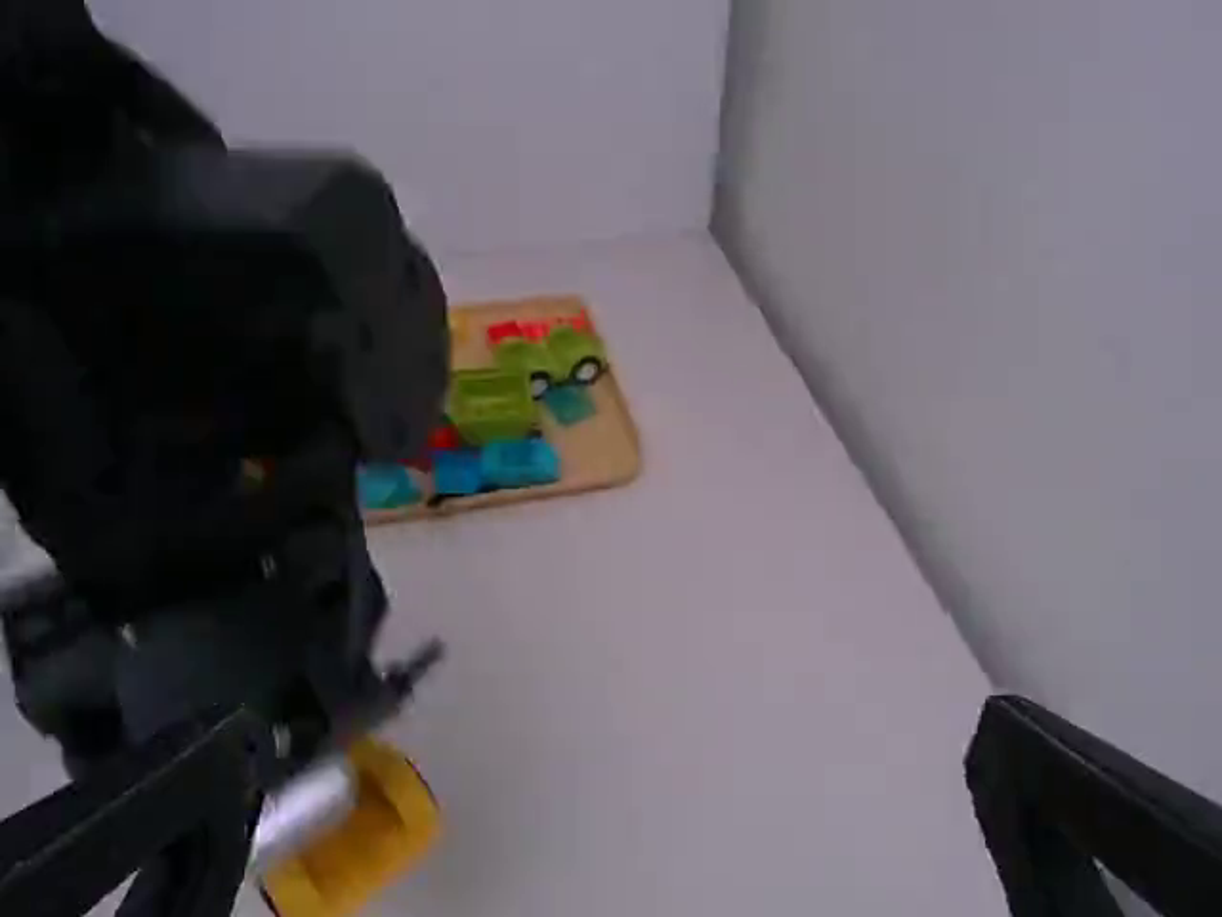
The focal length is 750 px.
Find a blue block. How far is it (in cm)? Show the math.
Position in the image: (516, 463)
Endpoints: (482, 467), (558, 459)
Apparent span = √((558 − 482)² + (467 − 459)²) = 76 px
True span ≈ 5.7 cm
Depth = focal length × true span / apparent span = 750 × 5.7 / 76 = 56.2 cm
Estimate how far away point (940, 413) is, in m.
0.53
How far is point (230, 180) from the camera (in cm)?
15.1
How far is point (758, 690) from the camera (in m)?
0.46
